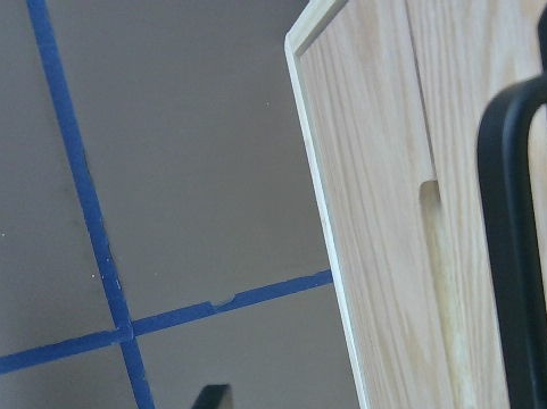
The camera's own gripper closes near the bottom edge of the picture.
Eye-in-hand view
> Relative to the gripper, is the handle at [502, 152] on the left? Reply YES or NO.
NO
